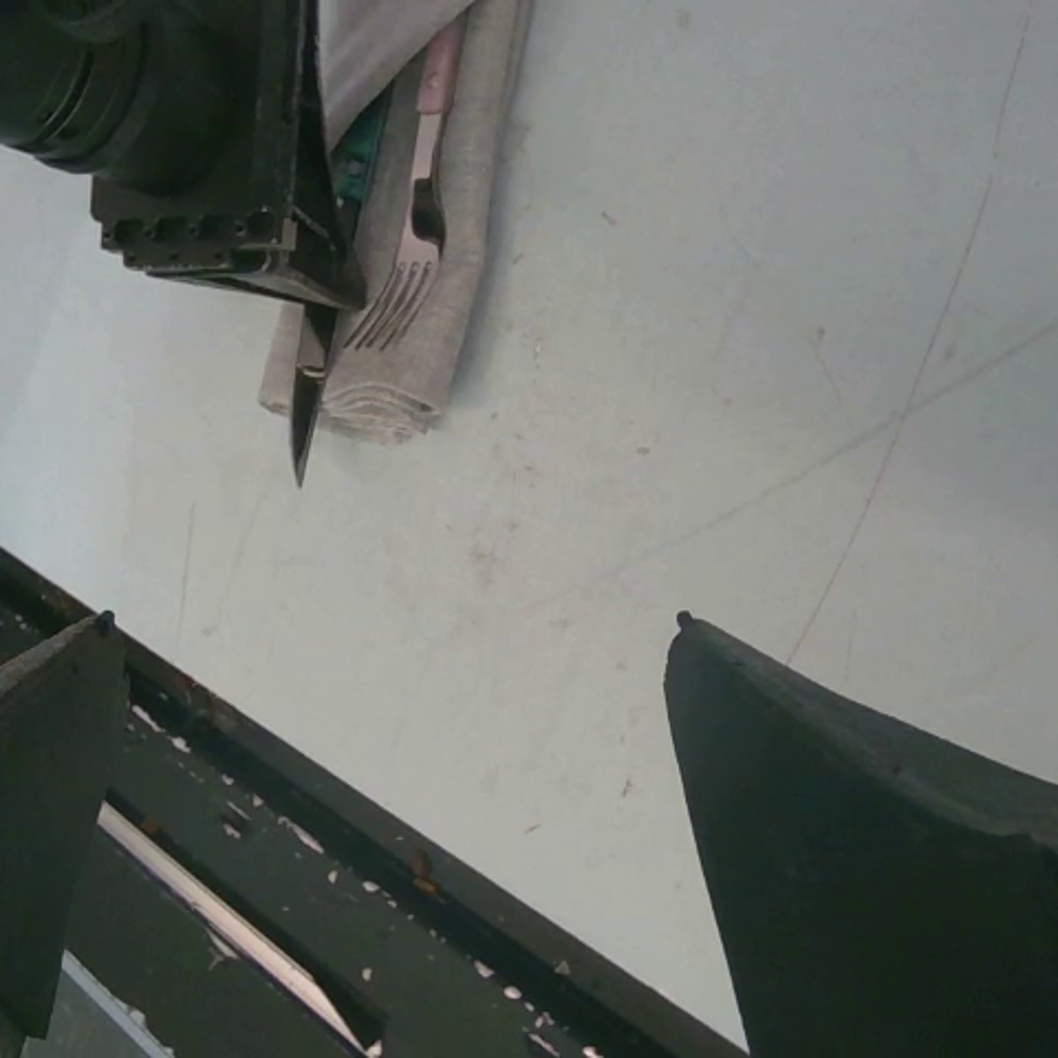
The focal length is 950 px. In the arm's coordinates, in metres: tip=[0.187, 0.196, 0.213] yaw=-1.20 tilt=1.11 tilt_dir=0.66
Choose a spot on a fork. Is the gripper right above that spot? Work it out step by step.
Fork: pixel (397, 303)
Going straight down, the gripper lands at: (694, 651)
Offset right in the picture ≈ -0.101 m
Offset up in the picture ≈ 0.135 m
Picture right, in the arm's axes = (cos(yaw), sin(yaw)) = (cos(-1.20), sin(-1.20)) = (0.362, -0.932)
Picture up, in the arm's axes = (-sin(yaw), cos(yaw)) = (0.932, 0.362)
Move = offset right * picture right + offset up * picture up = -0.101 * (0.362, -0.932) + 0.135 * (0.932, 0.362) = (0.089, 0.143) m
Target = tip + move = (0.187, 0.196) + (0.089, 0.143) = (0.276, 0.339) m
Length of the move = sqrt(0.089^2 + 0.143^2) = 0.168 m
Lined up (within 0.02 m)? 0.168 >= 0.02, so no
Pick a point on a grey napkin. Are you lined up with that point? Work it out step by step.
Grey napkin: pixel (391, 384)
Going straight down, the gripper lands at: (694, 651)
Offset right in the picture ≈ -0.100 m
Offset up in the picture ≈ 0.100 m
Picture right, in the arm's axes = (cos(yaw), sin(yaw)) = (cos(-1.20), sin(-1.20)) = (0.362, -0.932)
Picture up, in the arm's axes = (-sin(yaw), cos(yaw)) = (0.932, 0.362)
Move = offset right * picture right + offset up * picture up = -0.100 * (0.362, -0.932) + 0.100 * (0.932, 0.362) = (0.057, 0.129) m
Target = tip + move = (0.187, 0.196) + (0.057, 0.129) = (0.244, 0.325) m
Length of the move = sqrt(0.057^2 + 0.129^2) = 0.141 m
Lined up (within 0.02 m)? 0.141 >= 0.02, so no
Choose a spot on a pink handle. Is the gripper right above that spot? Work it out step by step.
Pink handle: pixel (444, 54)
Going straight down, the gripper lands at: (694, 651)
Offset right in the picture ≈ -0.078 m
Offset up in the picture ≈ 0.231 m
Picture right, in the arm's axes = (cos(yaw), sin(yaw)) = (cos(-1.20), sin(-1.20)) = (0.362, -0.932)
Picture up, in the arm's axes = (-sin(yaw), cos(yaw)) = (0.932, 0.362)
Move = offset right * picture right + offset up * picture up = -0.078 * (0.362, -0.932) + 0.231 * (0.932, 0.362) = (0.187, 0.156) m
Target = tip + move = (0.187, 0.196) + (0.187, 0.156) = (0.374, 0.352) m
Length of the move = sqrt(0.187^2 + 0.156^2) = 0.244 m
Lined up (within 0.02 m)? 0.244 >= 0.02, so no
